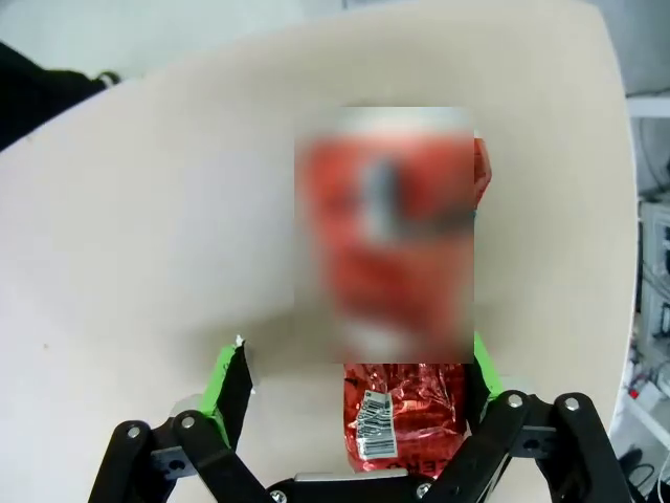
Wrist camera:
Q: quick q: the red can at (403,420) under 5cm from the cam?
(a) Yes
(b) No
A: (b) No
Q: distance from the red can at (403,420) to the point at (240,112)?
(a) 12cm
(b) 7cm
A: (a) 12cm
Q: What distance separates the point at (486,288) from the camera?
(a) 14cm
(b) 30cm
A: (a) 14cm
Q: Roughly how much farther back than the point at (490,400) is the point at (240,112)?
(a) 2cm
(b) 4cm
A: (a) 2cm
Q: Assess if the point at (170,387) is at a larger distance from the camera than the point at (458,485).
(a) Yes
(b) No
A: (a) Yes
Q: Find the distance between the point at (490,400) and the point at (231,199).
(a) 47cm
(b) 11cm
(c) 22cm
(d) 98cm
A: (b) 11cm
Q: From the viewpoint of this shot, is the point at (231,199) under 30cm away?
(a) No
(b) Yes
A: (b) Yes
